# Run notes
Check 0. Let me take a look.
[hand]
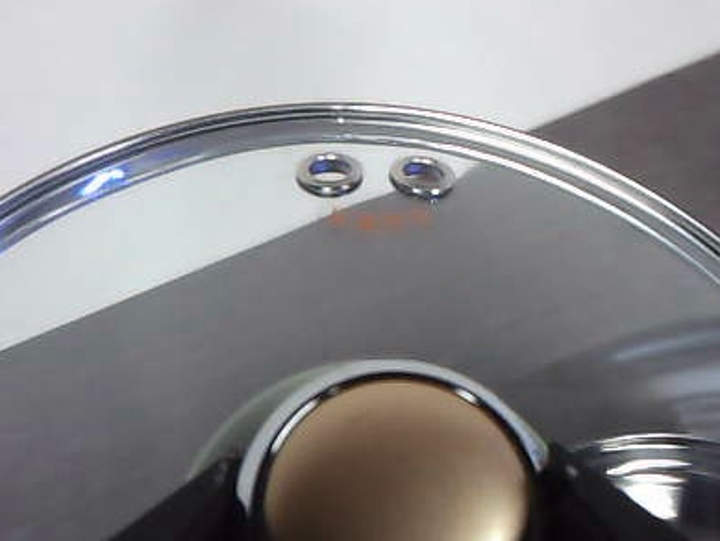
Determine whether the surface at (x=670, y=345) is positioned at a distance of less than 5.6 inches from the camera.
no
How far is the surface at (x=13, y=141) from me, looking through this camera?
27.8 inches
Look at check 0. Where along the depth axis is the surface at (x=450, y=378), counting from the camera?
4.6 inches
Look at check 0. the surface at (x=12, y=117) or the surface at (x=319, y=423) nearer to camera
the surface at (x=319, y=423)
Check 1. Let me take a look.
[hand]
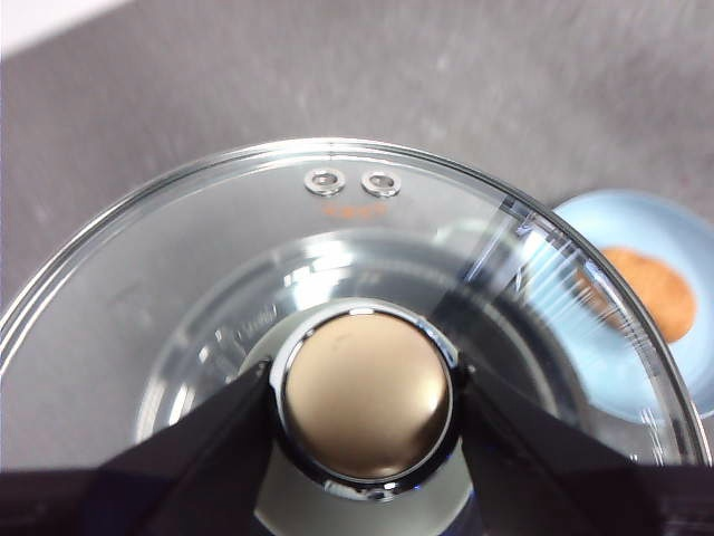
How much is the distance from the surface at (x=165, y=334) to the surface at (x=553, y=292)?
5.8 inches
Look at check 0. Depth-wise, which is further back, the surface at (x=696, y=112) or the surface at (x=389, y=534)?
the surface at (x=696, y=112)
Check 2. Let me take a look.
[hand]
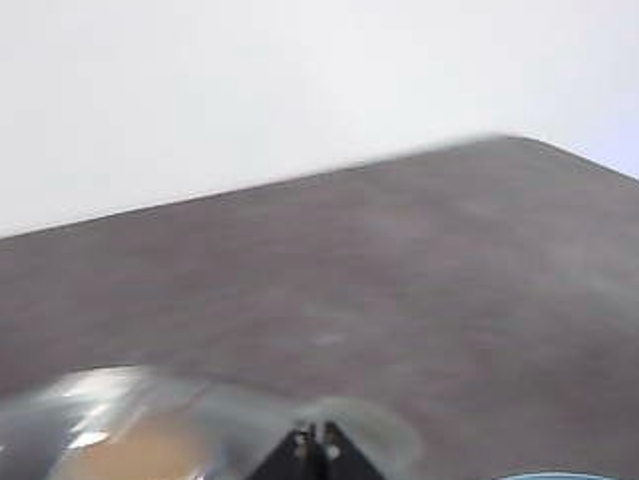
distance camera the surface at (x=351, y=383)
25.7 inches
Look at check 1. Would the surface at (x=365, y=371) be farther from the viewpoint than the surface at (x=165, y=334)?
no
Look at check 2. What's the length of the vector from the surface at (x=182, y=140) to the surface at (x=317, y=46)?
6.9 inches
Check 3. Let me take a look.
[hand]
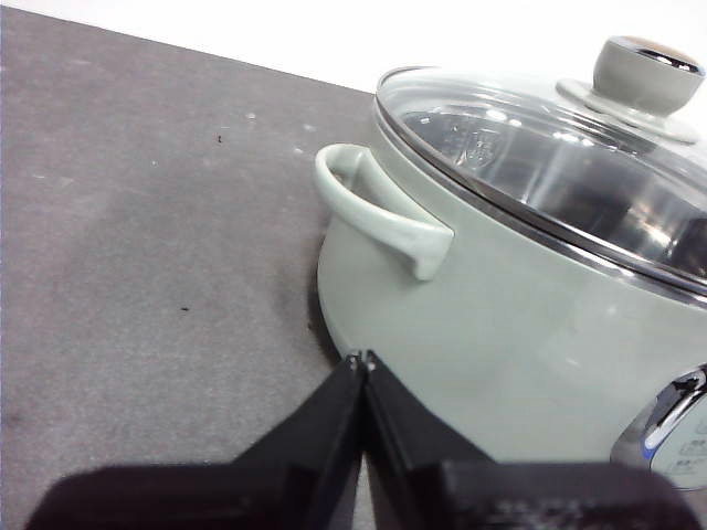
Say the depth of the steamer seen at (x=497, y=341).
8.2 inches
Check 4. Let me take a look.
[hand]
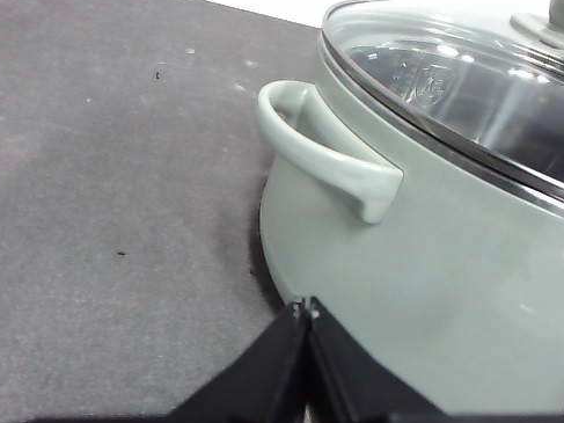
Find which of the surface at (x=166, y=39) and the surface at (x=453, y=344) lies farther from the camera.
the surface at (x=166, y=39)
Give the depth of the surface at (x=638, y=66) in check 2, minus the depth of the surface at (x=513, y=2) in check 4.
20.4 inches
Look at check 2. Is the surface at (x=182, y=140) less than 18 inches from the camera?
no
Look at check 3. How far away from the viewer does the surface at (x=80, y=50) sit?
22.6 inches
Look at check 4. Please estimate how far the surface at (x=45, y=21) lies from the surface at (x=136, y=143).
8.9 inches
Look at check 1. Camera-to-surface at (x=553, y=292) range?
7.5 inches
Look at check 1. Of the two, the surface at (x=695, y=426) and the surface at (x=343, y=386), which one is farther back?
the surface at (x=695, y=426)
